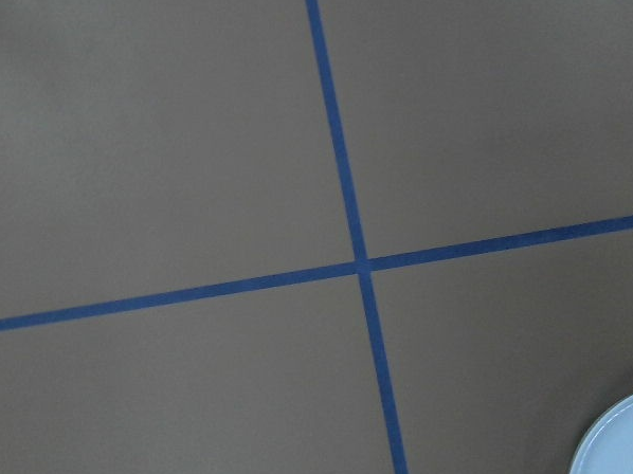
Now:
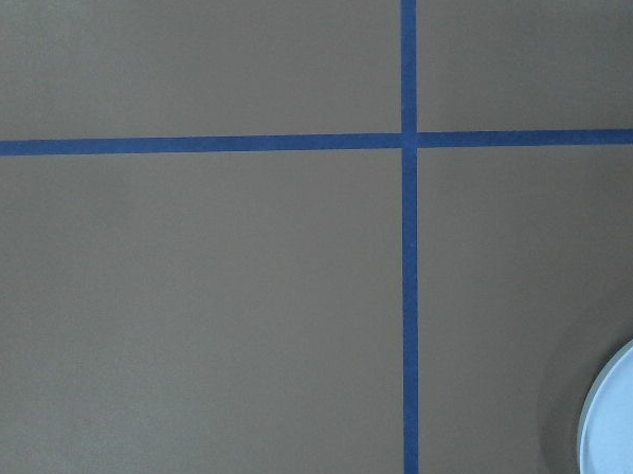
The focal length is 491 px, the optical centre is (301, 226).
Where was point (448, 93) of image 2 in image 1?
[388, 223]
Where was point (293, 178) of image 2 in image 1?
[271, 311]
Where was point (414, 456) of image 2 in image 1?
out of view
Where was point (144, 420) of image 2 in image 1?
out of view
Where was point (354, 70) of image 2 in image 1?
[307, 216]
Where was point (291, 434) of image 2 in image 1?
out of view
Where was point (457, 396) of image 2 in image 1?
out of view
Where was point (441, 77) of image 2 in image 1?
[380, 211]
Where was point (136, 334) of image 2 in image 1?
out of view
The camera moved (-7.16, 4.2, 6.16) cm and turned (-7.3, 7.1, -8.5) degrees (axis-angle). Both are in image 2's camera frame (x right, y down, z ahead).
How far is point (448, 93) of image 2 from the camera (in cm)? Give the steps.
Same point in image 1: (388, 223)
Lens distortion: small
With the camera's turn undone = (388, 223) rotated by (7.3, -7.1, 8.5) degrees = (331, 169)
Parallax in x = 331 - 448 = -117 px
Pixels from centre = 331 - 301 = 30 px
Depth = (focal length × move right - pixels from centre × move ahead) / parallax = (491 × (-7.16) - 30 × 6.16) / (-117) = (-3515.56 - 184.8) / (-117) = -3700.36 / (-117) = 31.6 cm
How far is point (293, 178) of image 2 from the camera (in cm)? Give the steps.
Same point in image 1: (271, 311)
Lens distortion: small
With the camera's turn undone = (271, 311) rotated by (7.3, -7.1, 8.5) degrees = (202, 239)
Parallax in x = 202 - 293 = -91 px
Pixels from centre = 202 - 301 = -99 px
Depth = (focal length × move right - pixels from centre × move ahead) / parallax = (491 × (-7.16) - (-99) × 6.16) / (-91) = (-3515.56 - (-609.84)) / (-91) = -2905.72 / (-91) = 31.9 cm
